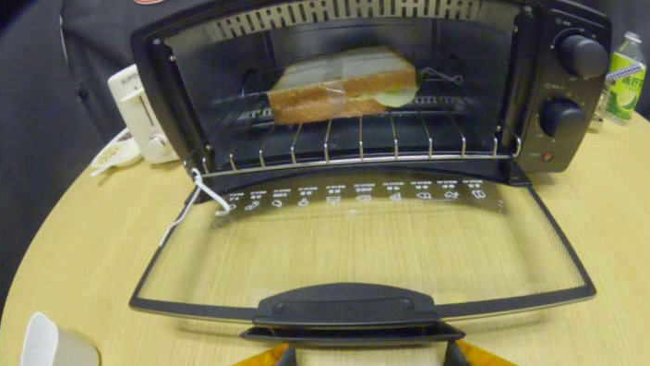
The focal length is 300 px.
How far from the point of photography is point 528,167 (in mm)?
196

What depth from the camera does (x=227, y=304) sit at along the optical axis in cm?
17.3

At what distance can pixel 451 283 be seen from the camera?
0.512ft

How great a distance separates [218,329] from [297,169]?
0.150 m

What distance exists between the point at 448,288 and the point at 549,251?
0.085 metres

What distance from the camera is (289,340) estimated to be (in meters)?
0.132

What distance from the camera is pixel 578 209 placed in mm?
182

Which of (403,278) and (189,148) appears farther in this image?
(189,148)

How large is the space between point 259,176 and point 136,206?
0.573ft

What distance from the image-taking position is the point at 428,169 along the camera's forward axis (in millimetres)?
213

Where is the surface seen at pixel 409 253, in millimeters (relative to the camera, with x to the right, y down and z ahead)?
(54, 51, 180)

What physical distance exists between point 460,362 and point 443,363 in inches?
0.96

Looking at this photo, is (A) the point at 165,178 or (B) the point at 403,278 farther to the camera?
(A) the point at 165,178

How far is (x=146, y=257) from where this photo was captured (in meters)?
0.224

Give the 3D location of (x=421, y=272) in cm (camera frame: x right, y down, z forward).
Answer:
(5.9, 6.2, 16.7)

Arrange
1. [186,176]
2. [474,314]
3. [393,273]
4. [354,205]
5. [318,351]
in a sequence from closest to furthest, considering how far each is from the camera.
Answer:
[474,314] → [318,351] → [393,273] → [354,205] → [186,176]

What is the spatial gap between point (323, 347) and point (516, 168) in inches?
7.88

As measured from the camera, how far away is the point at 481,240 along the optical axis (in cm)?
17.7

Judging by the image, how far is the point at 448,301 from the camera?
146 millimetres

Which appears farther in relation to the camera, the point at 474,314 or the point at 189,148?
the point at 189,148

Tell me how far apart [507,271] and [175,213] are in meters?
0.289

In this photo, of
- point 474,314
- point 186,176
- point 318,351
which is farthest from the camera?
point 186,176

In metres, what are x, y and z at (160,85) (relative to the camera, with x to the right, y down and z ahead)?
(-0.125, -0.089, 0.185)
